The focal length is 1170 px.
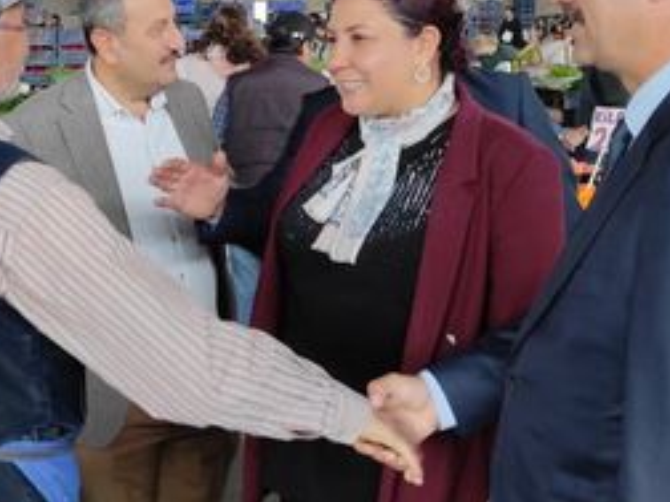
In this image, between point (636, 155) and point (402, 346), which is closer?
point (636, 155)

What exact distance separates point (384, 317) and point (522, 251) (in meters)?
0.25

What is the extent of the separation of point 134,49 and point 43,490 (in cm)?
137

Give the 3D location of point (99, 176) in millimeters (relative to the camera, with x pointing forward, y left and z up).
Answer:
(2593, 532, 168)

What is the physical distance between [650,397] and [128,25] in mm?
1653

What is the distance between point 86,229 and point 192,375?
0.21 metres

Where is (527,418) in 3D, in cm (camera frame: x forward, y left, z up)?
(145, -23, -20)

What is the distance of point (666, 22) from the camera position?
52.2 inches

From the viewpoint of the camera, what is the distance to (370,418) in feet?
4.95

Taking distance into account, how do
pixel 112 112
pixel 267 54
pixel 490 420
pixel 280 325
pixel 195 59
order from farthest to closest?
pixel 195 59 → pixel 267 54 → pixel 112 112 → pixel 280 325 → pixel 490 420

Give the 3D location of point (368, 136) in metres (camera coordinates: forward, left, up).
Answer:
(2.08, -0.06, 0.20)

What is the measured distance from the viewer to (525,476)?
1473 millimetres

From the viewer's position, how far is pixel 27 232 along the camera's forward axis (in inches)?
49.5

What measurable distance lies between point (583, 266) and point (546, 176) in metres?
0.63

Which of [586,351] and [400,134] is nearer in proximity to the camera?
[586,351]

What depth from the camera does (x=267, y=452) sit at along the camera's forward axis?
2.17 meters

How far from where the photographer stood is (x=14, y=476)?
54.8 inches

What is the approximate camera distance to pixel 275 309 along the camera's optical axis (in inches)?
87.0

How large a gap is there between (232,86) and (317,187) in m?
2.68

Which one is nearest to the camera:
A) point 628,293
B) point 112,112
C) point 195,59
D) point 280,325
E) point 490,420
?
point 628,293

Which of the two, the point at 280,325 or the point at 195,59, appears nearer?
the point at 280,325

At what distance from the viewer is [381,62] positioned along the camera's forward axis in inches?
78.1

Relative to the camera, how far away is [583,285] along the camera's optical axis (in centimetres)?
135
